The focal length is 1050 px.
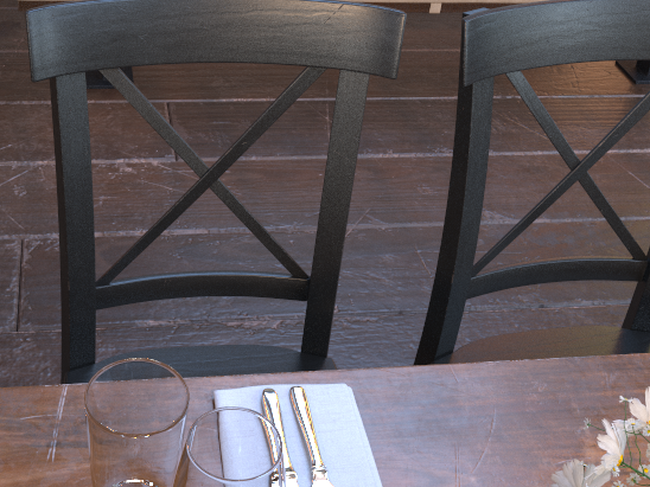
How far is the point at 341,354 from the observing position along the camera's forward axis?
2308 mm

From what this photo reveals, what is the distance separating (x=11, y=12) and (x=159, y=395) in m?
2.76

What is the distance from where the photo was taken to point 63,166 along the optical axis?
1343 millimetres

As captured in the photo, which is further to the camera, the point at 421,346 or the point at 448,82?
the point at 448,82

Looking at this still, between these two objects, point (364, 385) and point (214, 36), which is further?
point (214, 36)

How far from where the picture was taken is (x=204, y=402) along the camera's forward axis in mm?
1152

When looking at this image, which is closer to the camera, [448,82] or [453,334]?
[453,334]

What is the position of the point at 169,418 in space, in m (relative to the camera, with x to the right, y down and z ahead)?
(-0.15, 0.16, 0.99)

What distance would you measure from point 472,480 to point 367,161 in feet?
6.15

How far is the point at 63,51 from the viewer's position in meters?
1.26

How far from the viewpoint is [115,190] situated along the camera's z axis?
8.81ft

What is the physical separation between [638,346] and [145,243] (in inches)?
31.8

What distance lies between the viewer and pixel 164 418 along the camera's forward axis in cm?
100

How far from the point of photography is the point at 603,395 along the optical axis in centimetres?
124

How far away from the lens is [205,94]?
3.13m

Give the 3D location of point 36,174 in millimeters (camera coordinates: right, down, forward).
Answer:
(-754, -176, 2698)

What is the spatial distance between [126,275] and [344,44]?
1228 mm

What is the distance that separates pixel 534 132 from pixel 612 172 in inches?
10.4

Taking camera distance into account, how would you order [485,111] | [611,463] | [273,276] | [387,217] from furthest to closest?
1. [387,217]
2. [273,276]
3. [485,111]
4. [611,463]

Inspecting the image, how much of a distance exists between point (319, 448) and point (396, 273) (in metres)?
1.46

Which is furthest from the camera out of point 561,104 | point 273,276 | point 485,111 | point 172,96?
point 561,104

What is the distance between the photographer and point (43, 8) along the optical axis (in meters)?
1.22

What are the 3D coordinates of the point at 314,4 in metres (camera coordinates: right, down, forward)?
(-0.01, -0.31, 1.32)
